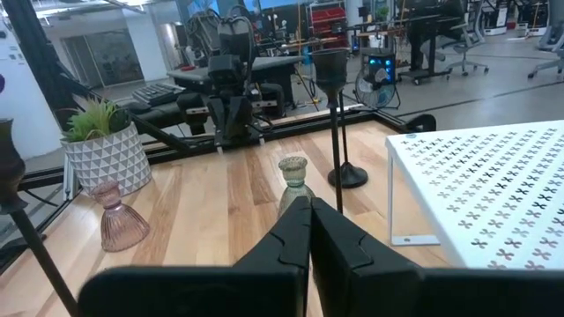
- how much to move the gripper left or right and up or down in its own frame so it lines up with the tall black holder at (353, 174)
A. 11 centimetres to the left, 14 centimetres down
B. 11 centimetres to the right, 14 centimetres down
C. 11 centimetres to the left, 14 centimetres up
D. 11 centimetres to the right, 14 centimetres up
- B
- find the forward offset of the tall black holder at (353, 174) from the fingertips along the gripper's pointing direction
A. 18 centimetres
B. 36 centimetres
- B
